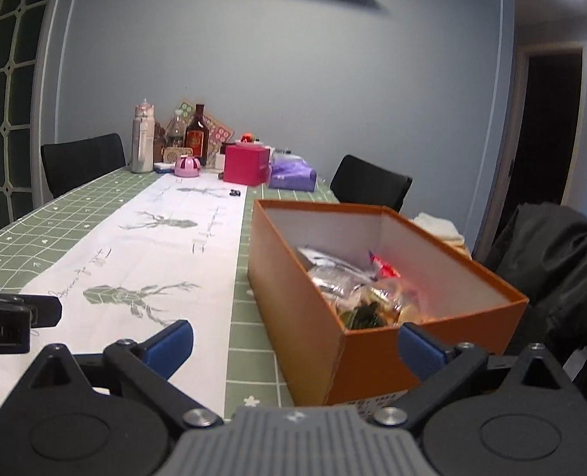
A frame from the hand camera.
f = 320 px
Q: At which pixel can you see the open orange box, and how far away, in centimetres?
A: (302, 300), 25 centimetres
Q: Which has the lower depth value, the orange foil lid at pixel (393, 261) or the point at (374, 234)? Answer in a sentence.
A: I can't tell, because I don't see any orange foil lid.
